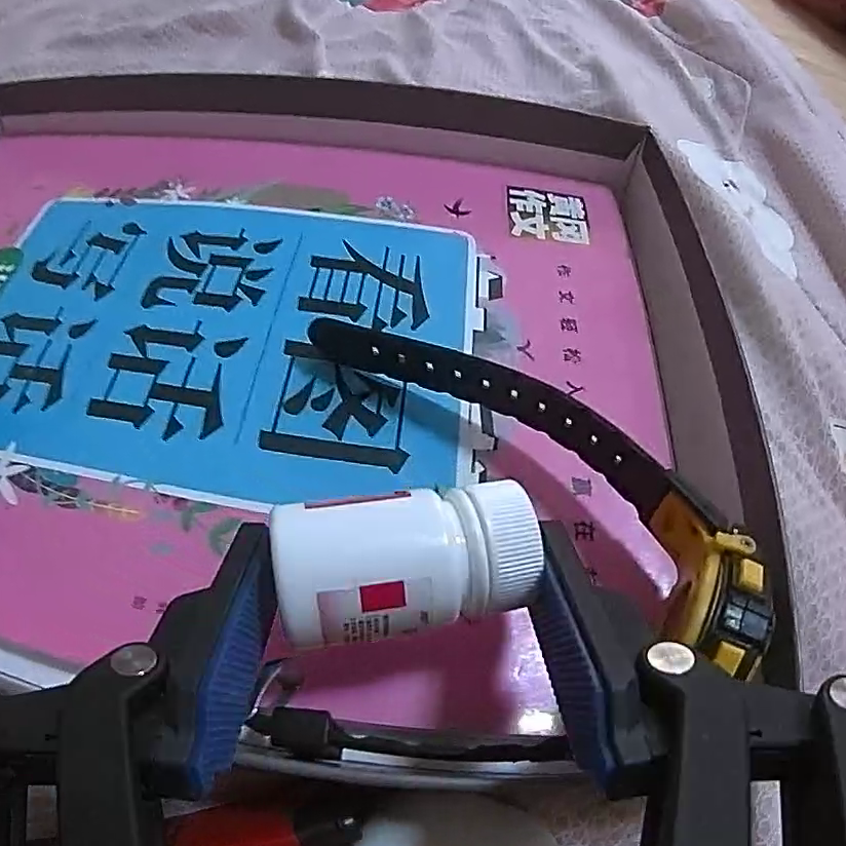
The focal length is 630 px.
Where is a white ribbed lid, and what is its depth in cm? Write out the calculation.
Pixel: (504, 507)
Edge pixels: (498, 480), (520, 606)
Size in the image = √((520 - 498)² + (606 - 480)²) = 128 px
Actual size ≈ 2.3 cm
Depth = focal length · actual size / size in the image = 630 · 2.3 / 128 = 11.3 cm
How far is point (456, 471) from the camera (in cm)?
15.9
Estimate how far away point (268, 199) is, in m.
0.223
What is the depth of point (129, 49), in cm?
31.6
